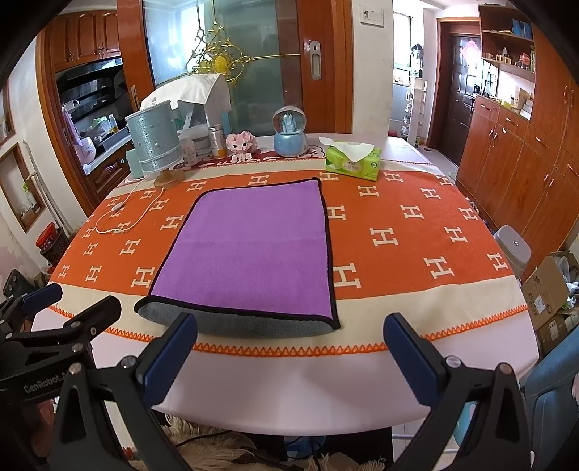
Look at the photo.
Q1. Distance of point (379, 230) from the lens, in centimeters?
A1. 38.1 cm

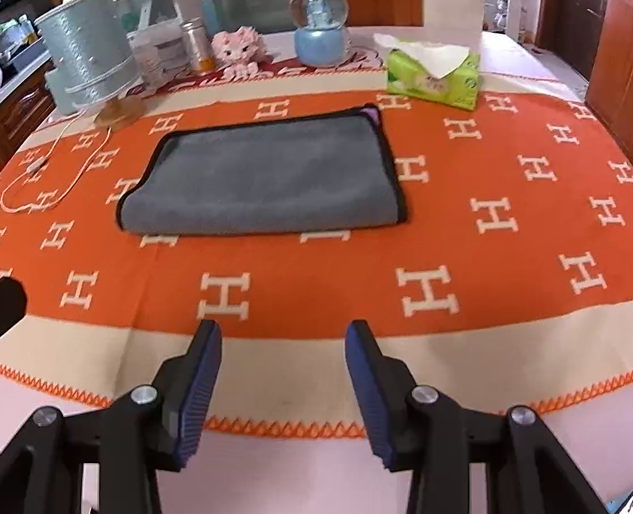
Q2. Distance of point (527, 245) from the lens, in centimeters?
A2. 29.5 cm

